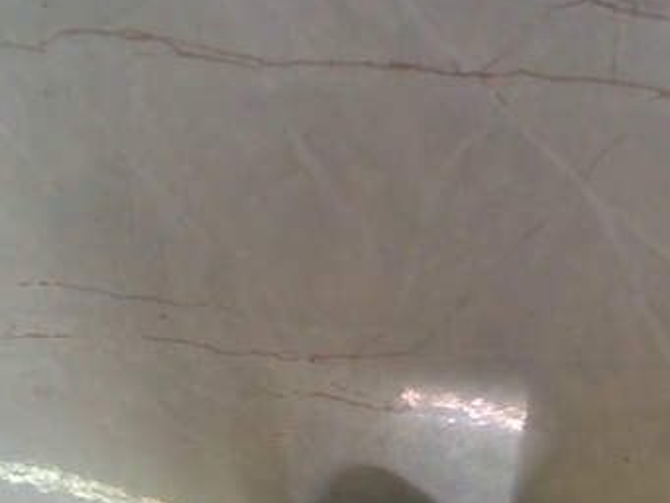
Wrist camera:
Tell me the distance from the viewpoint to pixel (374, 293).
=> 7.8 centimetres.
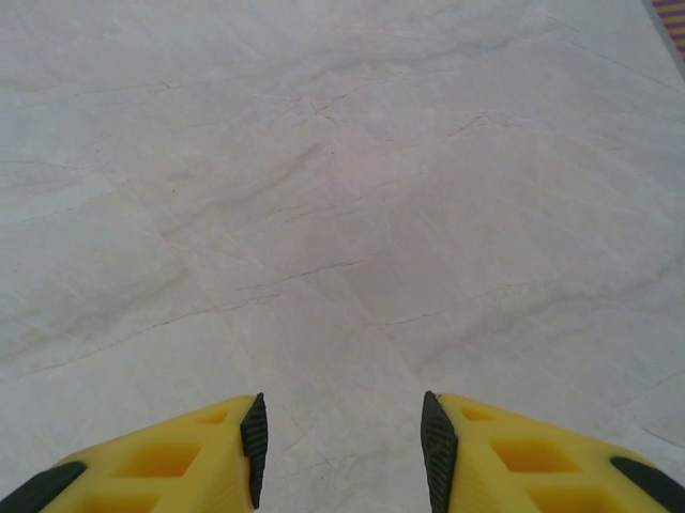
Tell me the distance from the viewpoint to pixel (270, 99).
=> 24.0 centimetres.
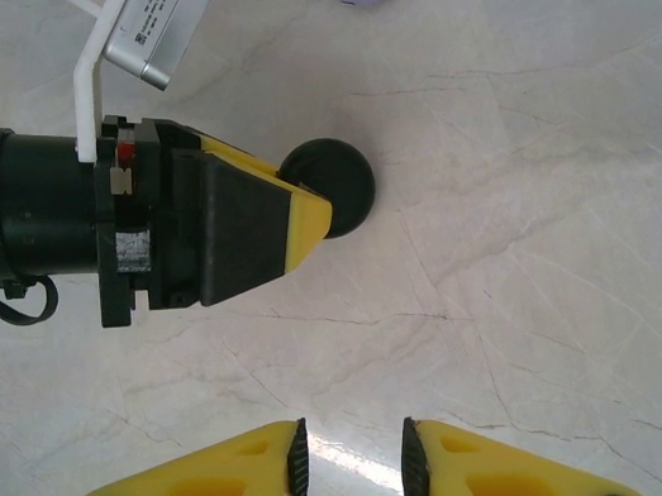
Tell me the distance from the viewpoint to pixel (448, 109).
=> 24.1 centimetres.
